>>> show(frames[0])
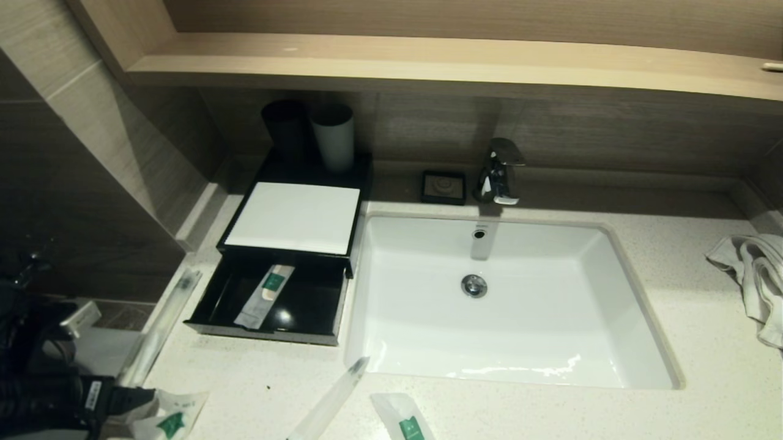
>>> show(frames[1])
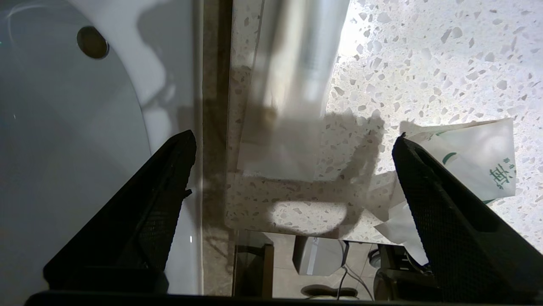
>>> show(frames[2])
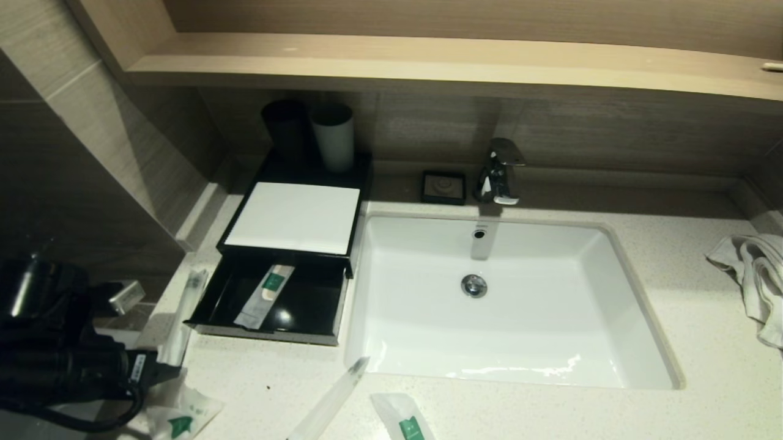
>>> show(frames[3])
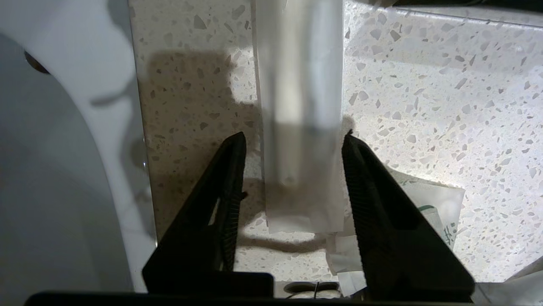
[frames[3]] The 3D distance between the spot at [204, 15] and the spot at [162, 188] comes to 0.086 m.
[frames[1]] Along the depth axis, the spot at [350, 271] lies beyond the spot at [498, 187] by 1.231 m.
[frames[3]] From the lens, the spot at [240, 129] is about 0.132 m away.
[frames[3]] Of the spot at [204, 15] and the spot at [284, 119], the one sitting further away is the spot at [284, 119].
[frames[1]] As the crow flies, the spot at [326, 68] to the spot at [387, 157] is 0.062 m.
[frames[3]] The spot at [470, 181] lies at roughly 0.153 m from the camera.
